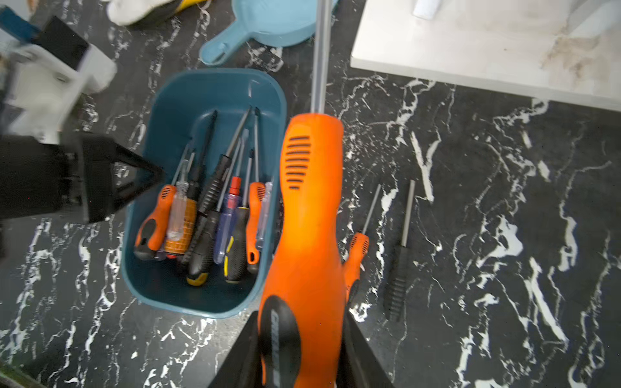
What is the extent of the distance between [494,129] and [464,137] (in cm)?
3.2

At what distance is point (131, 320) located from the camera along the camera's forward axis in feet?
0.971

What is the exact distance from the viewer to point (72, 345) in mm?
306

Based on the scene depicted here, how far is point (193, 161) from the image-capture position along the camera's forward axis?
297 mm

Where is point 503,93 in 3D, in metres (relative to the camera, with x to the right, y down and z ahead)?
(0.233, -0.111, 0.251)

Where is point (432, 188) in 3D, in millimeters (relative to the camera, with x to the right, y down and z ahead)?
(149, -8, 250)

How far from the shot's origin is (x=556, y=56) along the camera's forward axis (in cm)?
23.4

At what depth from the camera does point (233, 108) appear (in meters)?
0.307

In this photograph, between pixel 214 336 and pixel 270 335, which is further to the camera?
pixel 214 336

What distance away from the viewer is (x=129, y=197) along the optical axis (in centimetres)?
20.8

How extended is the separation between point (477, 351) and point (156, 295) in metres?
0.337

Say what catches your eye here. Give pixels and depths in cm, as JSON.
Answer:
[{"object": "small orange-handled screwdriver", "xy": [358, 248], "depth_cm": 23.9}, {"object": "black ribbed-handled screwdriver", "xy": [398, 278], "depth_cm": 22.8}, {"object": "dark teal plastic storage box", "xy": [188, 101], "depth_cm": 28.0}]

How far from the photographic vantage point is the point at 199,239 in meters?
0.264

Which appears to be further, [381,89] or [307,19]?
[307,19]

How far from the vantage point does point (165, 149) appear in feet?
0.882

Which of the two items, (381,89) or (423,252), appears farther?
(381,89)

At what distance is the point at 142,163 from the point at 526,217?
40.5 cm

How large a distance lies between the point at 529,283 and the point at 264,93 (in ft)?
1.140
